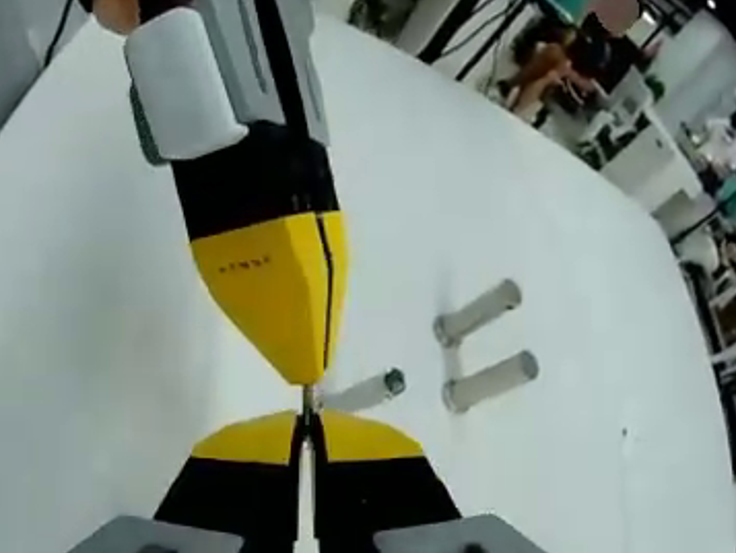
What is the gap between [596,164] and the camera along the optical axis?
336.5 centimetres

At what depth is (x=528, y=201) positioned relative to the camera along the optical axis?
499 millimetres

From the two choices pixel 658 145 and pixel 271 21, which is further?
pixel 658 145

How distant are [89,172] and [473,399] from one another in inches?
10.71

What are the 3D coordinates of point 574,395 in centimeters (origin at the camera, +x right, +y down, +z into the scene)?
(19.7, 11.5, 37.2)

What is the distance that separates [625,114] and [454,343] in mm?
3706

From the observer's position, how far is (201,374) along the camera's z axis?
0.201m

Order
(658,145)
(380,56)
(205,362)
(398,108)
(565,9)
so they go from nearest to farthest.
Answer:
(205,362) < (398,108) < (380,56) < (565,9) < (658,145)

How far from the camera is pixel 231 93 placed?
3.14 inches

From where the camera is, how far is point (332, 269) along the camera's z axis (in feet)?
0.399

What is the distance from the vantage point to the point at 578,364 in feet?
1.308

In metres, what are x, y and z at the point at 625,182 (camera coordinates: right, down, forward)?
(2.143, -0.667, 3.080)

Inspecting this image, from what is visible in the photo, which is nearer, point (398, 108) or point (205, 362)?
point (205, 362)

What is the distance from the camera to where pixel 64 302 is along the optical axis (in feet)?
0.572

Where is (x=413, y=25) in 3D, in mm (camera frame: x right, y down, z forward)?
(276, -1238, 1944)

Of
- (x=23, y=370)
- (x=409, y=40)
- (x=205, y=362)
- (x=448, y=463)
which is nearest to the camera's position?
(x=23, y=370)

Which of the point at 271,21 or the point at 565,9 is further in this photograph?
the point at 565,9

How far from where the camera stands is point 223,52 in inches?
3.00

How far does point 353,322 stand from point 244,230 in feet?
0.603

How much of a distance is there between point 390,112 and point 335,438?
38.2 centimetres

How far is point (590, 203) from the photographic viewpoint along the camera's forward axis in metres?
0.642

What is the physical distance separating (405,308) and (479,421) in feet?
0.320

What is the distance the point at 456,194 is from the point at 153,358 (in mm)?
312
